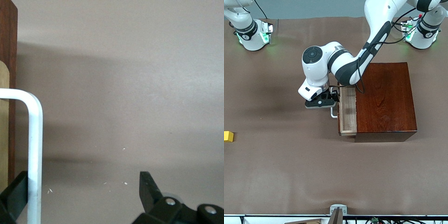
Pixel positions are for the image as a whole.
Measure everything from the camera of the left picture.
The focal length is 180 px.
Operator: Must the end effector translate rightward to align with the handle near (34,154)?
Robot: nope
